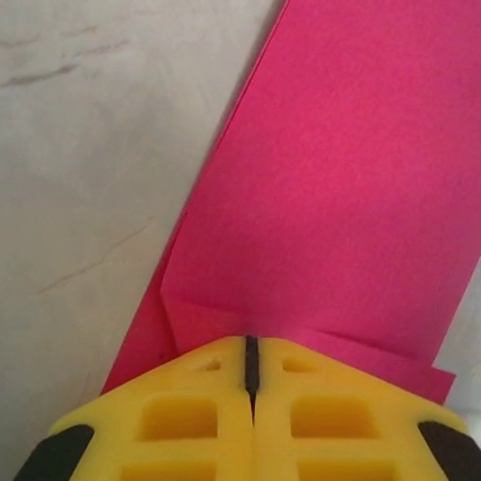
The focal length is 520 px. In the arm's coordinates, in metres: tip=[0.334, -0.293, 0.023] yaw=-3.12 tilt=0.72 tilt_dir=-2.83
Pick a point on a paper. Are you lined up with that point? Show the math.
Paper: pixel (389, 146)
Going straight down, the gripper lands at: (241, 359)
Error right in the image ≈ 0.037 m
Error up in the image ≈ 0.035 m
Image right, in the arm's axes = (cos(yaw), sin(yaw)) = (cos(-3.12), sin(-3.12)) = (-1.000, -0.022)
Image up, in the arm's axes = (-sin(yaw), cos(yaw)) = (0.022, -1.000)
Move = error right × image right + error up × image up = 0.037 × (-1.000, -0.022) + 0.035 × (0.022, -1.000) = (-0.036, -0.036) m
New position = tip + move = (0.334, -0.293) + (-0.036, -0.036) = (0.298, -0.329) m
Distance to move = √((-0.036)² + (-0.036)²) = 0.051 m
Lined up (within 0.02 m)? 0.051 ≥ 0.02, so no
